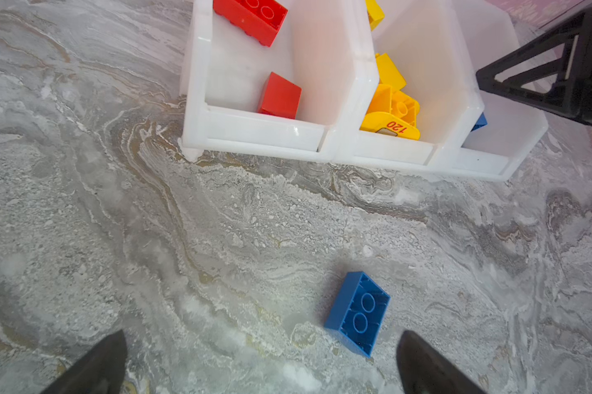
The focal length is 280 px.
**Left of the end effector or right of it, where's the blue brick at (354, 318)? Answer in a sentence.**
To center on the blue brick at (354, 318), the arm must translate right.

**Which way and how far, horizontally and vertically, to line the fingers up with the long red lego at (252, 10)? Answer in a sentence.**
To center the long red lego at (252, 10) on the tool axis, the gripper moves 0.5 centimetres left and 10.7 centimetres up.

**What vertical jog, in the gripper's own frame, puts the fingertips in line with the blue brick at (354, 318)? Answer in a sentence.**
The TCP, moving up or down in the gripper frame to center on the blue brick at (354, 318), needs to go 8.8 centimetres down.

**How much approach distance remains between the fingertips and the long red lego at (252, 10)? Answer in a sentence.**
Measured along the approach axis, the fingertips are short of the long red lego at (252, 10) by 23.2 centimetres.

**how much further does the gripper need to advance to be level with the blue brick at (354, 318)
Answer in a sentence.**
The gripper's remaining advance to be level with the blue brick at (354, 318) is 8.3 centimetres.

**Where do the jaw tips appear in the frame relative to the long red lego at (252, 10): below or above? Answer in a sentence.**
In the frame, the jaw tips are below the long red lego at (252, 10).

